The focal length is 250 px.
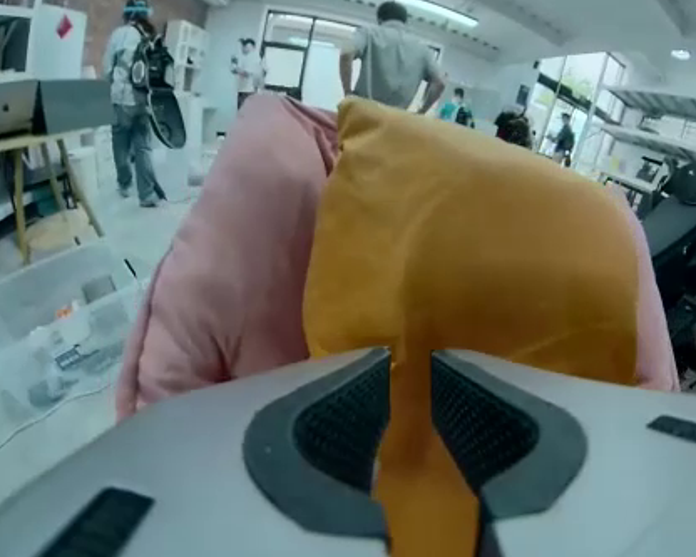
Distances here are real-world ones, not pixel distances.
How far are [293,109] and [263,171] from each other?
111 millimetres

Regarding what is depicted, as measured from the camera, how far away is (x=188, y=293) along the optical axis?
0.209m

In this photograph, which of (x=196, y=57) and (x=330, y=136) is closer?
(x=330, y=136)

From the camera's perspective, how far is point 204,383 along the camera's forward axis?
21.4 cm

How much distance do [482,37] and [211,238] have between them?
556.4cm

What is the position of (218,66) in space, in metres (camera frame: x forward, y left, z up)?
(3.359, 2.497, 3.469)

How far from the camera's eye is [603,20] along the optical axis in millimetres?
928

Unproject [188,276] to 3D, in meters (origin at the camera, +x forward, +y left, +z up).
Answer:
(0.211, 0.137, -0.003)

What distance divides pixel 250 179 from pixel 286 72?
5240 mm

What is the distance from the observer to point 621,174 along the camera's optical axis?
1.325 metres

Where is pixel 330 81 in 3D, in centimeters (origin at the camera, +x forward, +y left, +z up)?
(385.8, 50.5, 359.7)

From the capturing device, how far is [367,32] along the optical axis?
881 mm

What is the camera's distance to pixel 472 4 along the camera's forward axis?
5.901ft

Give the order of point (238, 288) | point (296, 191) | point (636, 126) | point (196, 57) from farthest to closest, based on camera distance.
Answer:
point (196, 57) > point (636, 126) > point (296, 191) > point (238, 288)

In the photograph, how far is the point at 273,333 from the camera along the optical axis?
10.19 inches

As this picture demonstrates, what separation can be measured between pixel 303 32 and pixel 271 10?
0.720m

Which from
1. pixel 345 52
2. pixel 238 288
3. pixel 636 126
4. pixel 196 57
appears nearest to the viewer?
pixel 238 288

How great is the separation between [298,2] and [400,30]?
4.171m

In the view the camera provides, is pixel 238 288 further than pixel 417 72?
No

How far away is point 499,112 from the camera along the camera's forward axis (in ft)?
12.705

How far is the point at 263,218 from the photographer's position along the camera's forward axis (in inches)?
9.60

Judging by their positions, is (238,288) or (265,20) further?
(265,20)

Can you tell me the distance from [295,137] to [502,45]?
5.540 m
